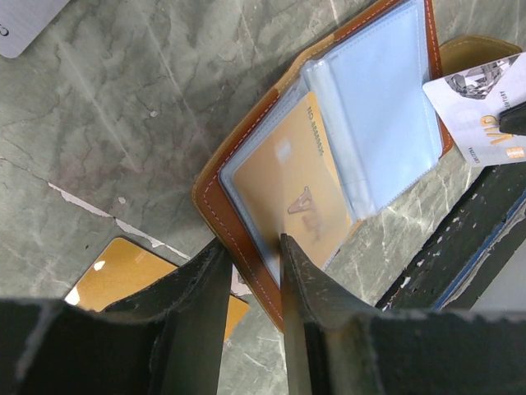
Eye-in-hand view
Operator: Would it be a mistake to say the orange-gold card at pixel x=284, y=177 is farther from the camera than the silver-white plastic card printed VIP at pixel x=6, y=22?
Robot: no
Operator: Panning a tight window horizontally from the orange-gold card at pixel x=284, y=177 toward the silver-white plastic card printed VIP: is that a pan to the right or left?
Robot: left
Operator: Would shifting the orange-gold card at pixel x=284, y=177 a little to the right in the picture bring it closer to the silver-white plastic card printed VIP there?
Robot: no
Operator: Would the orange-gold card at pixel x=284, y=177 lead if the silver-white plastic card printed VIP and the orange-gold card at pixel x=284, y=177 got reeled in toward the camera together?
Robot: no
